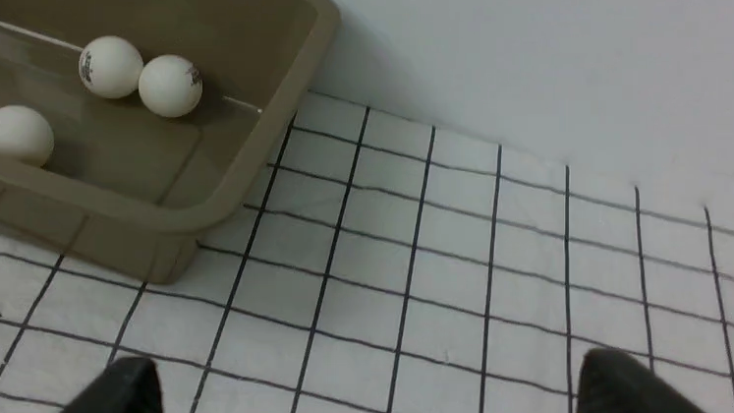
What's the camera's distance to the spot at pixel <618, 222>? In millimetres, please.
600 mm
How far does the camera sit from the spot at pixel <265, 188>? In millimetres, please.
559 mm
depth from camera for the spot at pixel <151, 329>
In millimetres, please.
470 mm
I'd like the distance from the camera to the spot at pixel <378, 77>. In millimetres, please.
618 mm
